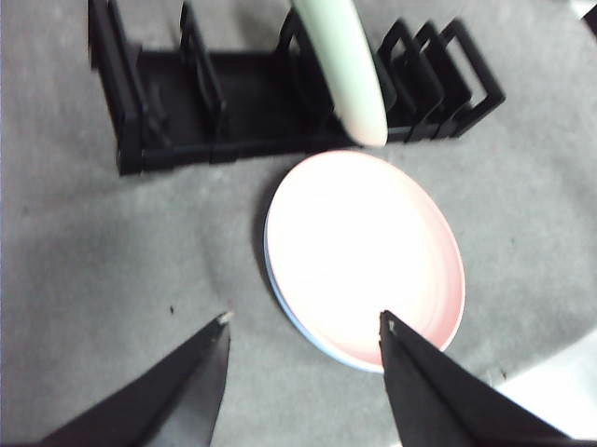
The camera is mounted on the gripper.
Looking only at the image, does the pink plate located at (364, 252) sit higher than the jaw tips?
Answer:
Yes.
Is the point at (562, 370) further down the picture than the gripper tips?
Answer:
Yes.
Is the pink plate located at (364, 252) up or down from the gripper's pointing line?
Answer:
To aim directly at the pink plate located at (364, 252), the end effector must shift, in its own frame, down.
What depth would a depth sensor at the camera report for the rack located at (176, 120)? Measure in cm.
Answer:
Close to 36.9 centimeters.
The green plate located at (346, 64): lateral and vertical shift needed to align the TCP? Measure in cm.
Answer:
2.8 centimeters right and 7.2 centimeters up.
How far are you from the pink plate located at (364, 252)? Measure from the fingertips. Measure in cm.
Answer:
28.9 centimeters.
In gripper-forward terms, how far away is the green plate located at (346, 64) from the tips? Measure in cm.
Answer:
21.5 centimeters or so.
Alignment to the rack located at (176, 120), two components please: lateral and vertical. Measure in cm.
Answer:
11.3 centimeters left and 2.6 centimeters up, then it's aligned.
